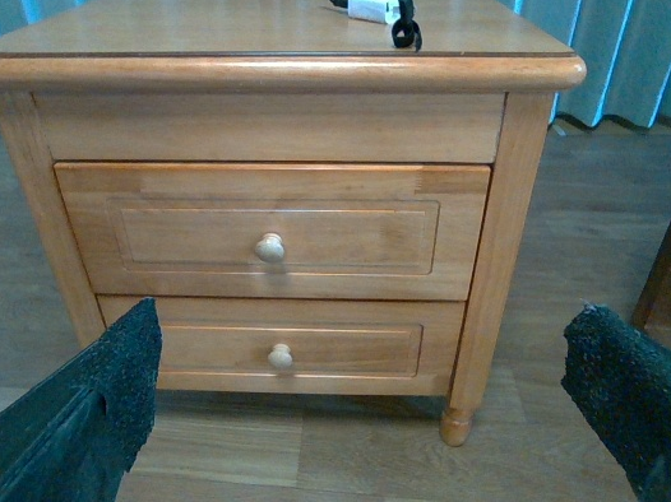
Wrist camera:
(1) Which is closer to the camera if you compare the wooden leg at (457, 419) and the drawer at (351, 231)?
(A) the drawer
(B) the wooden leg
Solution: A
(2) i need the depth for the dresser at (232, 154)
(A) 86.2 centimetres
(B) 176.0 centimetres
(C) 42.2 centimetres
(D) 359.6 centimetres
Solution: C
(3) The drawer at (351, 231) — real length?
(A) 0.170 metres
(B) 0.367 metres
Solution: B
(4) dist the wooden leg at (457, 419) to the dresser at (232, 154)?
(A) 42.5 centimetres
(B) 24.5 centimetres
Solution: A
